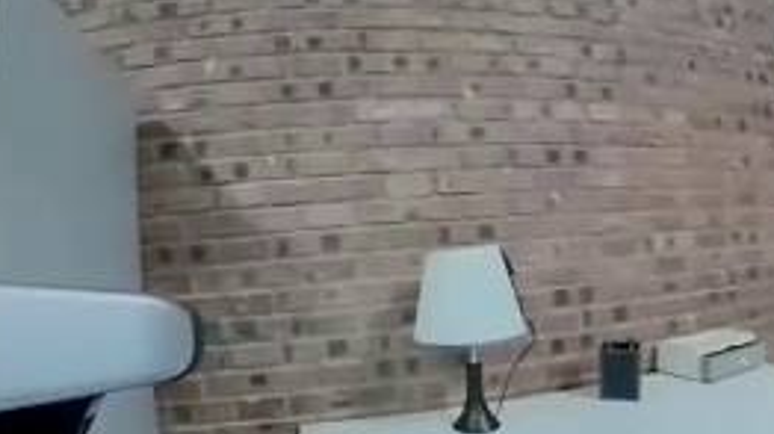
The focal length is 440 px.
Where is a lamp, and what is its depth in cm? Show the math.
Location: (465, 308)
Edges: (418, 339), (515, 339)
Apparent size = 515 − 418 = 97 px
Real size ≈ 17.3 cm
Distance = focal length × real size ÷ apparent size = 440 × 17.3 ÷ 97 = 78.5 cm
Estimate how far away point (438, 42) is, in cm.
99.3
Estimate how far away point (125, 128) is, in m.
0.767
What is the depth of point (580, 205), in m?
1.047
